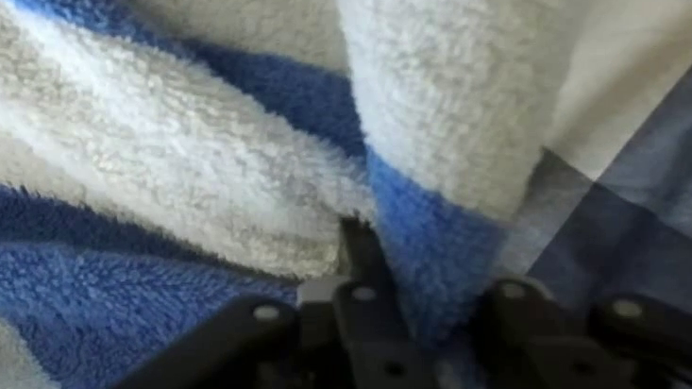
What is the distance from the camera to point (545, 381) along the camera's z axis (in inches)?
3.88

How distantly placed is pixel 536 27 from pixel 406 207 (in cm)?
4.2

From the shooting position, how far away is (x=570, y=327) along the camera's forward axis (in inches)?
4.89

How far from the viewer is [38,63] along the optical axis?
0.15 meters

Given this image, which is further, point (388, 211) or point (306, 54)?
point (306, 54)

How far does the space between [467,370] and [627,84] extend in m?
0.10

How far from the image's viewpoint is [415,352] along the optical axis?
0.10m

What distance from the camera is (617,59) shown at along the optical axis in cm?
19.1

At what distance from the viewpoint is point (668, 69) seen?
194mm

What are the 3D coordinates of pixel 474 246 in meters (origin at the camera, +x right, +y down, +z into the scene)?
(0.025, 0.010, 0.141)

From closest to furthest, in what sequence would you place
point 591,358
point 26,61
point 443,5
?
point 591,358, point 443,5, point 26,61

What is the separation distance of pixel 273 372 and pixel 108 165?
3.01 inches

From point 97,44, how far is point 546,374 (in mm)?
114

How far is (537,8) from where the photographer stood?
0.439ft

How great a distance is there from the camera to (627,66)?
0.19 meters

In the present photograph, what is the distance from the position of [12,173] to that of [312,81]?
8.1cm

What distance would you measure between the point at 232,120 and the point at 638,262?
0.429 feet

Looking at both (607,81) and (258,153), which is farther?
(607,81)

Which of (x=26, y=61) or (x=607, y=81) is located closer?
(x=26, y=61)

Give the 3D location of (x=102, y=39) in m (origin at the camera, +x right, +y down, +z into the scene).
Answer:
(-0.055, -0.035, 0.151)

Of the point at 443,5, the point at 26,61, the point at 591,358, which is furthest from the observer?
the point at 26,61

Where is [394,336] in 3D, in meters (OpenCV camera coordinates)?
(0.007, 0.022, 0.111)

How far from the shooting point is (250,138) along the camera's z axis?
158 millimetres
